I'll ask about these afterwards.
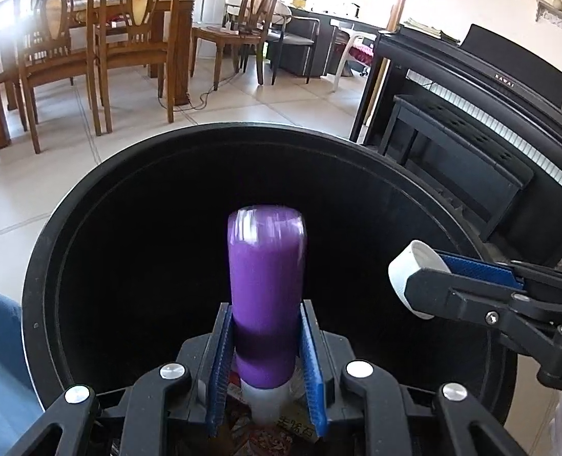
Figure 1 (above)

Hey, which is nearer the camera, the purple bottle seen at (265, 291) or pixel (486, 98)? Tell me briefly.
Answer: The purple bottle seen at (265, 291) is nearer the lens.
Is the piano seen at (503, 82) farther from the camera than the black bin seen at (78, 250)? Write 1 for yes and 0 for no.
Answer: 1
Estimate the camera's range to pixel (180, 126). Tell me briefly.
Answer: Looks like 176.8cm.
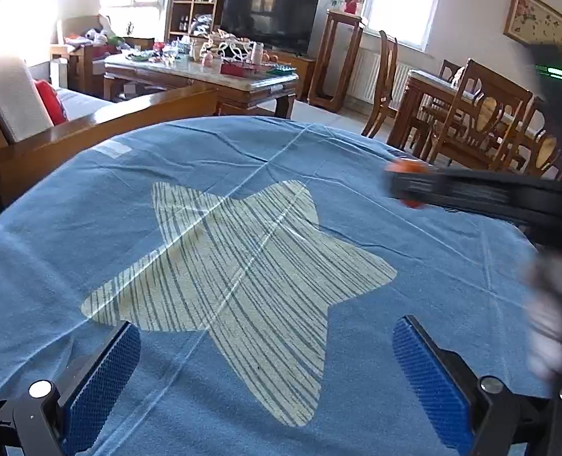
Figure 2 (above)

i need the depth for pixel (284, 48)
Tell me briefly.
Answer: Somewhere near 324.9cm.
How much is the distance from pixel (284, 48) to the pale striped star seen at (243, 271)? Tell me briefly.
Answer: I'd say 370.6cm.
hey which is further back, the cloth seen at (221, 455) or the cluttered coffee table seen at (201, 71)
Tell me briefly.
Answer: The cluttered coffee table, I'd say.
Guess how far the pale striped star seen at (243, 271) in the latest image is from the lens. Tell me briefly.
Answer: Around 21.2cm.
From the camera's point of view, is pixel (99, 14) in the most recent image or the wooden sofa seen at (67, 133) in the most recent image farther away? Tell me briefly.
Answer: That would be pixel (99, 14) in the most recent image.
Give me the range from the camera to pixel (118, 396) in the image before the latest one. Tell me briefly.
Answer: It's roughly 6.8cm from the lens.
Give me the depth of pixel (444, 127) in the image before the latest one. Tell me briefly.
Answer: It's about 121.6cm away.
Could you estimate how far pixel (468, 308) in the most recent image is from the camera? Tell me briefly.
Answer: About 22.3cm from the camera.
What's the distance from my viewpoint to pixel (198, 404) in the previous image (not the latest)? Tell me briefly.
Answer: 6.6cm, roughly.
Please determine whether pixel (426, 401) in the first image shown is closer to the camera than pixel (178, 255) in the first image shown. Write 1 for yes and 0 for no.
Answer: 1
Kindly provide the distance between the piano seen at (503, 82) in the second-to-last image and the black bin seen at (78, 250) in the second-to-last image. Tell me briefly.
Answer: approx 156.1cm
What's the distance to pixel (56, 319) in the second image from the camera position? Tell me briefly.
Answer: Pixel (56, 319) in the second image sits about 14.1cm away.
